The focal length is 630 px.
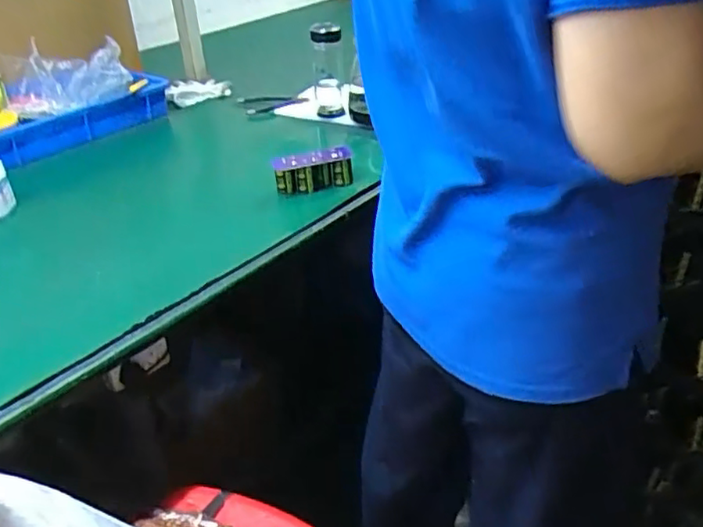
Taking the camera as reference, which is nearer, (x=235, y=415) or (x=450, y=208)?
(x=450, y=208)

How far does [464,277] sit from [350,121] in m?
0.89

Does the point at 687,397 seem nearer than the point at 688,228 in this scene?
No

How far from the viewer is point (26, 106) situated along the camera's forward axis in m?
1.40

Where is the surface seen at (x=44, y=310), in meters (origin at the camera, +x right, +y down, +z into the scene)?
(-0.584, 0.089, 1.213)

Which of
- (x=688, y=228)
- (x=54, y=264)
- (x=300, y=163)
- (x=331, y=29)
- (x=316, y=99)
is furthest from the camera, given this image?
(x=316, y=99)

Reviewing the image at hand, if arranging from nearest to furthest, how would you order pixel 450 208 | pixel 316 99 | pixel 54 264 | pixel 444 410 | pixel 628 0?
pixel 628 0
pixel 450 208
pixel 444 410
pixel 54 264
pixel 316 99

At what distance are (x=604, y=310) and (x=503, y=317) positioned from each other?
0.09 meters

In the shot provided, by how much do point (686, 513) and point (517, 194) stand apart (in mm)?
728

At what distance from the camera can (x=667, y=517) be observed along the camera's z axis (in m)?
0.98

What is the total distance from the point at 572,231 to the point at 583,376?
157 mm

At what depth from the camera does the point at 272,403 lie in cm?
145.6

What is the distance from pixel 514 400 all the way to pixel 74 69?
4.156 feet

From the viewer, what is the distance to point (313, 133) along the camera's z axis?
144.3cm

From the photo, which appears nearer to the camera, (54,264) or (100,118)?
(54,264)

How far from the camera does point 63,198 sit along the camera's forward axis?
49.88 inches

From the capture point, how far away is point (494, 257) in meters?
0.57

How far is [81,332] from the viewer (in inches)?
46.94

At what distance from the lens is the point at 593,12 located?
1.288 ft

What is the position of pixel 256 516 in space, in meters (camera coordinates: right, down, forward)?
(-0.126, 0.339, 0.843)

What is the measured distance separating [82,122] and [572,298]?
1.21 meters

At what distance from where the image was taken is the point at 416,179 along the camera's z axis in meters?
0.66

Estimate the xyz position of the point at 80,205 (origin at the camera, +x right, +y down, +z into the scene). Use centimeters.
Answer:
(-54.3, -11.7, 127.3)
